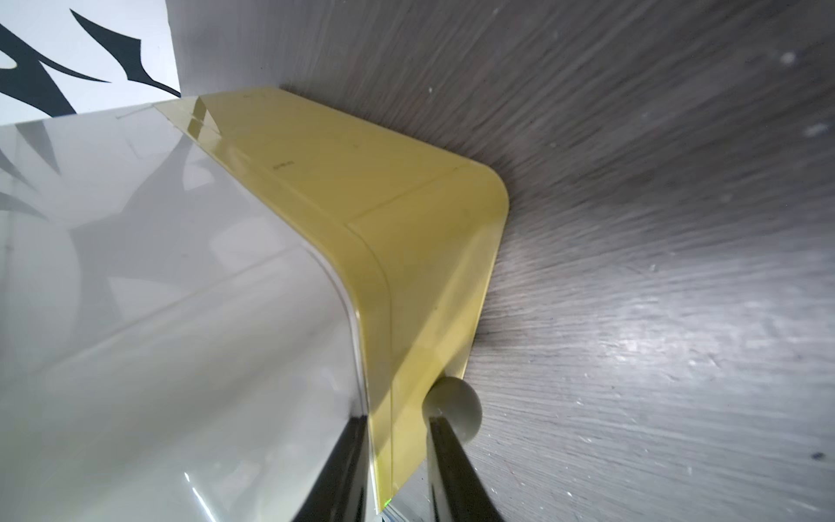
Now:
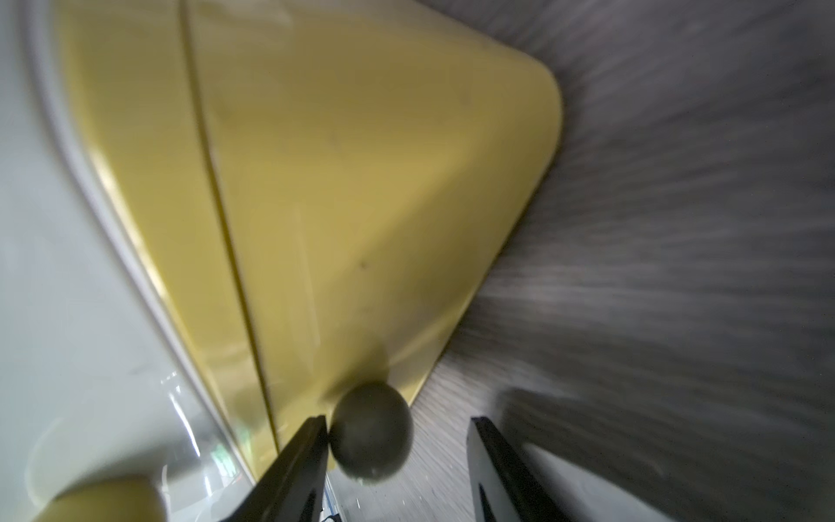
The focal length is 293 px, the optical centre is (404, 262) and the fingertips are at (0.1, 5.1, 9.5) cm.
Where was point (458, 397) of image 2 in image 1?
[495, 363]
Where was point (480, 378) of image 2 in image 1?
[507, 343]
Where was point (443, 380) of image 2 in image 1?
[479, 358]
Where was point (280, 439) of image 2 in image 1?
[393, 446]
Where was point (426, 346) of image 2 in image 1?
[465, 338]
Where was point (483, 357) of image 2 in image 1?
[503, 329]
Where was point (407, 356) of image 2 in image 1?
[457, 350]
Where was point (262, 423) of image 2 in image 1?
[386, 440]
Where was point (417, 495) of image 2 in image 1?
[484, 454]
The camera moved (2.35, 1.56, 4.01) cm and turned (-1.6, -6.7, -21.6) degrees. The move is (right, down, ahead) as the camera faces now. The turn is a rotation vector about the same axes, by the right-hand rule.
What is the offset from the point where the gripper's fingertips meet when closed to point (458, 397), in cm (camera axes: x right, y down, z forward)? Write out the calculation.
In image 1: (495, 363)
Lens distortion: small, but non-square pixels can throw off triangulation
Estimated depth ≈ 10.6 cm
Right of the camera ≈ 2.0 cm
Down from the camera ≈ 4.6 cm
From the fingertips = (right, down, depth) - fingertips = (2.0, 4.6, 10.6) - (0.1, 5.1, 9.5) = (1.9, -0.5, 1.1) cm
Is that point where the fingertips would close? maybe
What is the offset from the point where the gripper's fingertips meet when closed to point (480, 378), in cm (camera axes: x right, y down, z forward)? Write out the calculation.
In image 1: (507, 343)
Lens distortion: small, but non-square pixels can throw off triangulation
Estimated depth ≈ 9.3 cm
Right of the camera ≈ 2.4 cm
Down from the camera ≈ 3.5 cm
From the fingertips = (right, down, depth) - fingertips = (2.4, 3.5, 9.3) - (0.1, 5.1, 9.5) = (2.3, -1.6, -0.2) cm
Is that point where the fingertips would close? maybe
